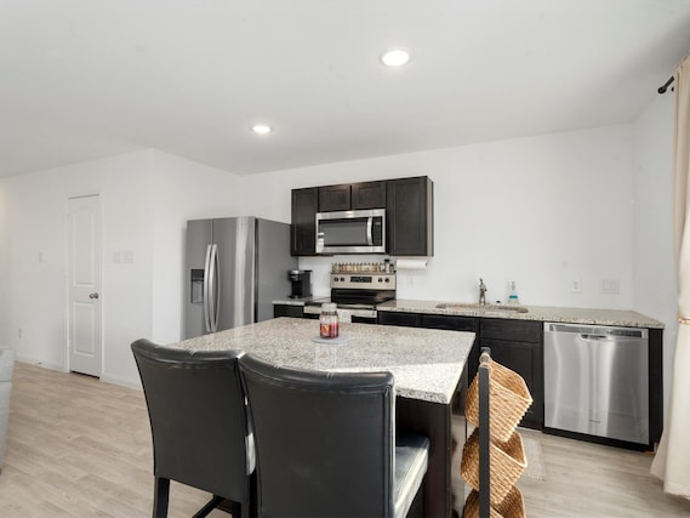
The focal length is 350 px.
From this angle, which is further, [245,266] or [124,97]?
[245,266]

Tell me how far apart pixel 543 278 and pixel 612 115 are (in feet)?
4.83

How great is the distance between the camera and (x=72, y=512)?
189cm

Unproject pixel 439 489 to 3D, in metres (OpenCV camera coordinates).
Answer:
(0.36, 0.88, 1.34)

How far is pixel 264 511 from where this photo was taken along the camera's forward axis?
1.12 meters

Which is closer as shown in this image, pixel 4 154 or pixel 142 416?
pixel 142 416

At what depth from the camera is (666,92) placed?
2.38 m

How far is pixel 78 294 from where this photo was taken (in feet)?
14.0

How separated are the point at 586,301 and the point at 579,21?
92.1 inches

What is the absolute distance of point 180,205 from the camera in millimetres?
3999

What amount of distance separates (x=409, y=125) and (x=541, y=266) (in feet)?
5.97

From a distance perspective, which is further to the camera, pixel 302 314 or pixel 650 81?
pixel 302 314

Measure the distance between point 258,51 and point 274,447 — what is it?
2.02 metres

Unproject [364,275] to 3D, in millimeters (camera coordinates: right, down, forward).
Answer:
(220, 189, 3943)

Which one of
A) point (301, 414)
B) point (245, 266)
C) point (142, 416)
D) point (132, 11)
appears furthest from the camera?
point (245, 266)

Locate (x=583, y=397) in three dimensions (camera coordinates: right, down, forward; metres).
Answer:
(1.80, 1.04, 2.62)

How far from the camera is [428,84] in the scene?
7.77 ft

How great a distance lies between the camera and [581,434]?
264 cm

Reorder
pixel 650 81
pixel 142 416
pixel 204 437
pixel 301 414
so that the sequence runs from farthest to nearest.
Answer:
pixel 142 416
pixel 650 81
pixel 204 437
pixel 301 414

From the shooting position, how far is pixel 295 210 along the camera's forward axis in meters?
4.18

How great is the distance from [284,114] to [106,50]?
1223mm

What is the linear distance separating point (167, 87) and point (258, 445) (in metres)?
2.42

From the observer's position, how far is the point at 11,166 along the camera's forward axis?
14.8ft
